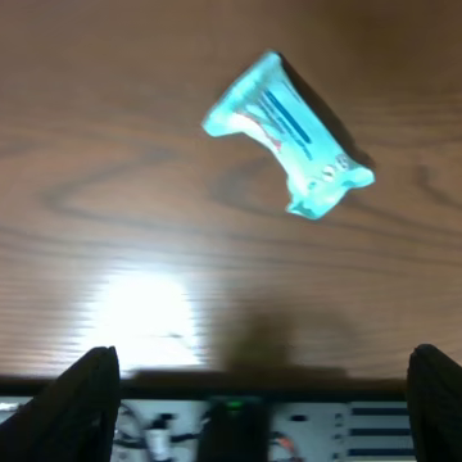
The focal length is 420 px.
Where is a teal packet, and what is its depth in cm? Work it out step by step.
Position in the image: (289, 132)
Edge pixels: (233, 83), (345, 195)
Size in the image = √((345 − 233)² + (195 − 83)²) = 158 px
Real size ≈ 12.0 cm
Depth = focal length × real size / size in the image = 420 × 12.0 / 158 = 31.9 cm
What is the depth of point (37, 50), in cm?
31.8
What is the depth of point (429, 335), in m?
0.38
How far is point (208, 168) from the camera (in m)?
0.34
